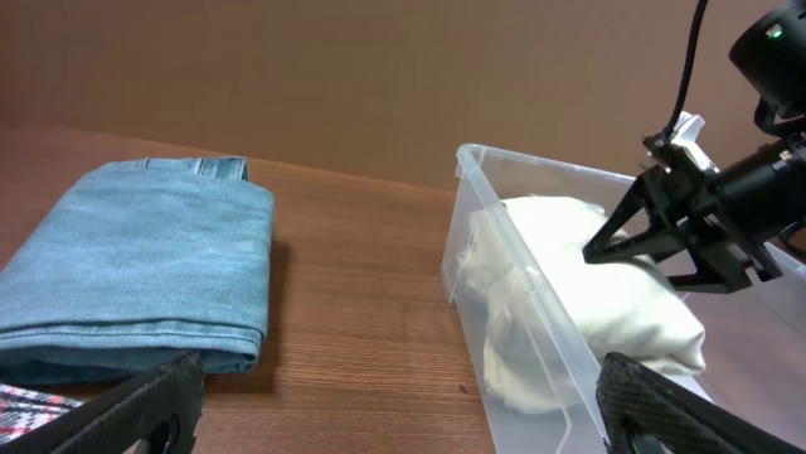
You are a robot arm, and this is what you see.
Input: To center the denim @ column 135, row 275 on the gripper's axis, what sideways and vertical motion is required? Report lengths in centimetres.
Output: Left: 18.4 cm and down: 7.9 cm
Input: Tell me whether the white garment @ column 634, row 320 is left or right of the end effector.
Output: Right
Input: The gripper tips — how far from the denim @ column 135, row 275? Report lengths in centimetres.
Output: 25.8 cm
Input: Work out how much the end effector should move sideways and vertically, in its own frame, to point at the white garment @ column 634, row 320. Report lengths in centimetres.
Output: Right: 16.0 cm and down: 11.0 cm
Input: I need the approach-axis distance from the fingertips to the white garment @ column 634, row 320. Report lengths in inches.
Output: 6.1 in
